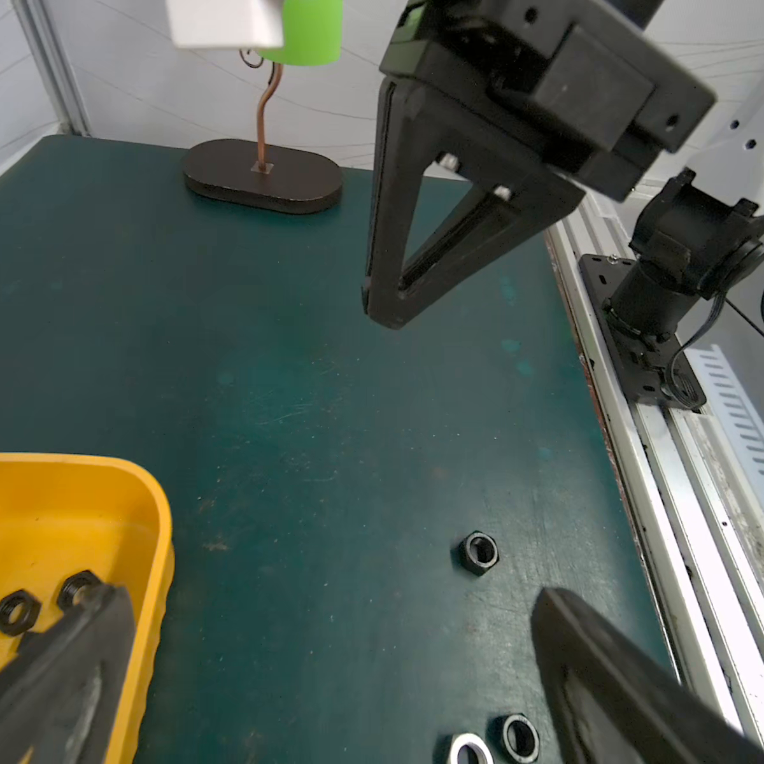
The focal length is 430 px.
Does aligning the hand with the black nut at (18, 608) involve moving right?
no
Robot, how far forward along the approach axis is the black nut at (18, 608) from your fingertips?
11.2 centimeters ahead.
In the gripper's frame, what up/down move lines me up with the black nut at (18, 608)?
Move 15.7 centimeters down.
